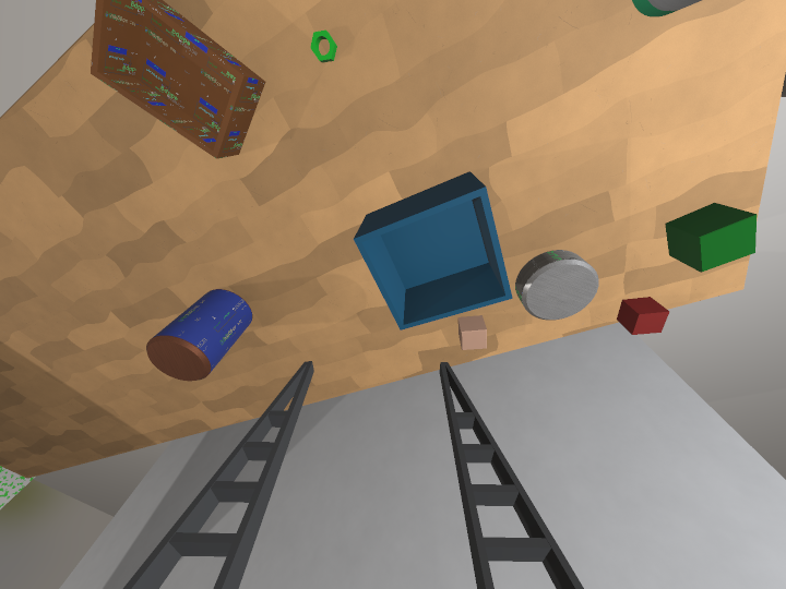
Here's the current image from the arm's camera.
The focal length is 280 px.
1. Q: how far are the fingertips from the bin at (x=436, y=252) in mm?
The gap from the gripper tips to the bin at (x=436, y=252) is around 235 mm.
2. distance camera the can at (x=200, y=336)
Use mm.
The can at (x=200, y=336) sits 327 mm from the camera.
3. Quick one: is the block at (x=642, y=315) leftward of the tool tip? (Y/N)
N
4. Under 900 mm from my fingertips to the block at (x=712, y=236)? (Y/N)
Y
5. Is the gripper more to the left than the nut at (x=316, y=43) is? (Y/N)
N
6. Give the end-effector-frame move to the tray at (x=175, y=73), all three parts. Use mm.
Measured from the fingertips in the gripper frame, the tray at (x=175, y=73) lies 204 mm to the left, 153 mm up and 232 mm forward.
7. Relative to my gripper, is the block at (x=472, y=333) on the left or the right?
For alignment with the block at (x=472, y=333), the direction of travel is right.
